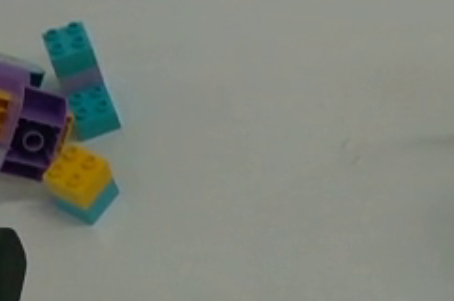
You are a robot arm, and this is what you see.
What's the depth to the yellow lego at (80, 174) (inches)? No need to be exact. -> About 19 in.
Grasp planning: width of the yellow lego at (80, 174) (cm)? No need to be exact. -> About 4 cm.
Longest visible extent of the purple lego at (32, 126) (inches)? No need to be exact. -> About 2 in.
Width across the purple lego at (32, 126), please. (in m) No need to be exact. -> About 0.04 m.
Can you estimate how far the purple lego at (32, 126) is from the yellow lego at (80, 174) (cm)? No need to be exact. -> About 4 cm.
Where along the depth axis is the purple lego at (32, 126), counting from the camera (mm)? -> About 484 mm.
